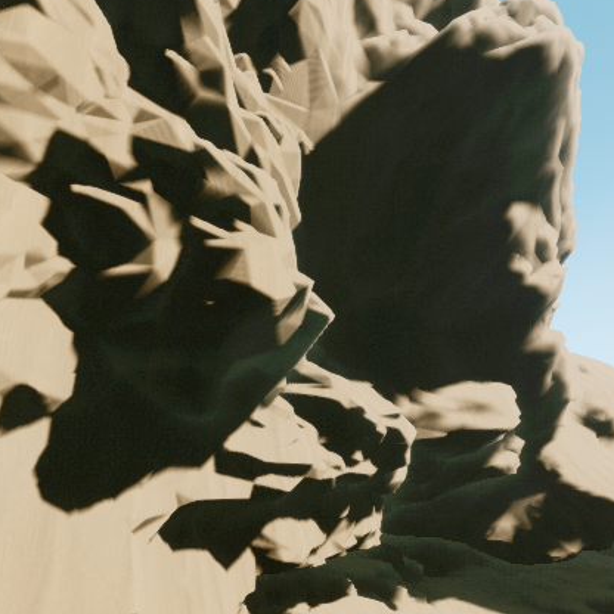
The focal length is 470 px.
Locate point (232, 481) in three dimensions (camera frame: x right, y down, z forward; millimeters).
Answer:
(-2091, 4702, 13352)

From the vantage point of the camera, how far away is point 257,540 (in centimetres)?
1506

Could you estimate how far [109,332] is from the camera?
985cm

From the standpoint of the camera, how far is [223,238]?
1055 centimetres

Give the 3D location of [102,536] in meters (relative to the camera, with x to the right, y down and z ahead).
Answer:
(-3.80, 4.18, 8.93)

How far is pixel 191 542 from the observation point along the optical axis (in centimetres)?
1289

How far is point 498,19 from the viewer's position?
2328cm

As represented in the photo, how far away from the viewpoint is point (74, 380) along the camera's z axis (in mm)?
9089

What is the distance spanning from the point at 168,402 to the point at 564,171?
28646 mm

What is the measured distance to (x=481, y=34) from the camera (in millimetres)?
22913

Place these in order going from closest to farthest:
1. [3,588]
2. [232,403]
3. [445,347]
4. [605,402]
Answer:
[3,588] < [232,403] < [445,347] < [605,402]

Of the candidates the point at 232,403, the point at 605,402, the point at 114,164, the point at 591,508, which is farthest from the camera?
the point at 605,402

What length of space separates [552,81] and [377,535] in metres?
24.1

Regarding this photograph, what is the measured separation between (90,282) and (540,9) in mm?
29203

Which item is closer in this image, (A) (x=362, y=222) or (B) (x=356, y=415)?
(B) (x=356, y=415)

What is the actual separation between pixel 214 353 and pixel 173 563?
206 inches

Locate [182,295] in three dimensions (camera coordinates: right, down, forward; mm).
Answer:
(-2682, -277, 9927)

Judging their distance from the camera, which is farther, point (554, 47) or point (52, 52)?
point (554, 47)

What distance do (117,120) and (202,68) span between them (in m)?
3.97

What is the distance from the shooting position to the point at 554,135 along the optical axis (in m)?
27.5

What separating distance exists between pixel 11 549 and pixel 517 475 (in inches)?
1228

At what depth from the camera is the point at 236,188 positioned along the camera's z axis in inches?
428

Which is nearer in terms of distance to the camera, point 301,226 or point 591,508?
point 301,226
